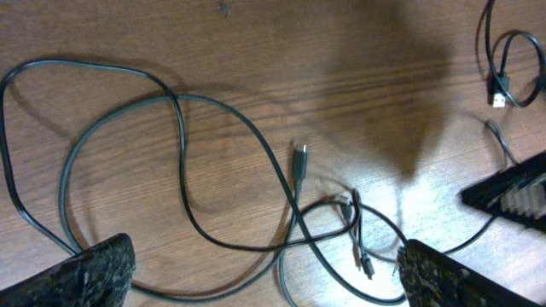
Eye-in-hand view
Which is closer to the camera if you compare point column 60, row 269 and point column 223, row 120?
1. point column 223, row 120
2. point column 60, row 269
2
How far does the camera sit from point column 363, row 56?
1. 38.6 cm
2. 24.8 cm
2
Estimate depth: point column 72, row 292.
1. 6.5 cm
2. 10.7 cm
1
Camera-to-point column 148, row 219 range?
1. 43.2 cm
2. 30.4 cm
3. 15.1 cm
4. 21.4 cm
4
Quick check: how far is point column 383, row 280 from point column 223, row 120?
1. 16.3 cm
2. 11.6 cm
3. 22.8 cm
3
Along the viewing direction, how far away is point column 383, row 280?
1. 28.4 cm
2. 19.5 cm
1
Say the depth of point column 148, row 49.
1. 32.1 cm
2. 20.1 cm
2
